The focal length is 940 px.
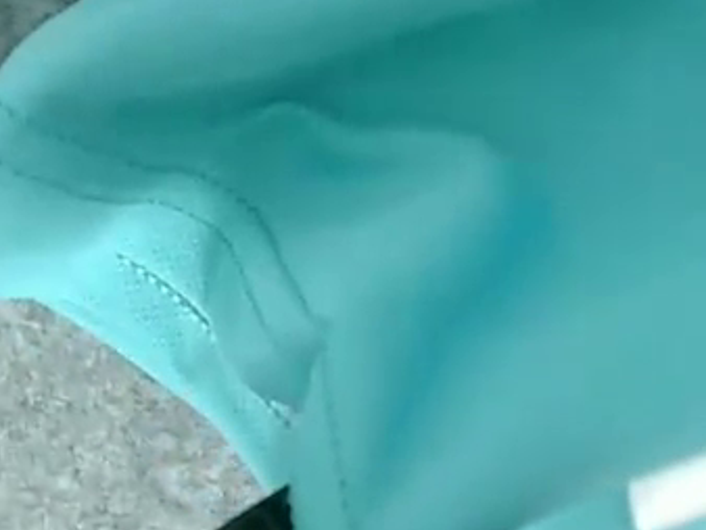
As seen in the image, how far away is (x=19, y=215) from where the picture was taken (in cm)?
14.9

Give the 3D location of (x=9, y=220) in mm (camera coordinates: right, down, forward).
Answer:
(-52, -7, 149)

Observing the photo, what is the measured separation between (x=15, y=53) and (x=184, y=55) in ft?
0.10

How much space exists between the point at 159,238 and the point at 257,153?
20mm

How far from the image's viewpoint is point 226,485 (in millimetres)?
181

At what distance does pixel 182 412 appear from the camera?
0.577ft

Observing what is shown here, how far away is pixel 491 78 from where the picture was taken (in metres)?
0.14

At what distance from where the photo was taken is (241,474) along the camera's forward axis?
0.18 meters

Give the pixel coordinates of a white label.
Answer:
(684,493)

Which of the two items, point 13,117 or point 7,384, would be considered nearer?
point 13,117

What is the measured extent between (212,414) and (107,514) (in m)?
0.04

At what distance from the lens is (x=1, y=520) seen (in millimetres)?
184

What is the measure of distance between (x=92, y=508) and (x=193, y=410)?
0.097ft

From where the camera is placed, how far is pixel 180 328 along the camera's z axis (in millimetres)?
152

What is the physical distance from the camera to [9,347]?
173mm

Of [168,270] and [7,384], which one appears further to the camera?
[7,384]

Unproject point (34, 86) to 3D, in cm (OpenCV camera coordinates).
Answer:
(-4.7, -2.6, 14.7)
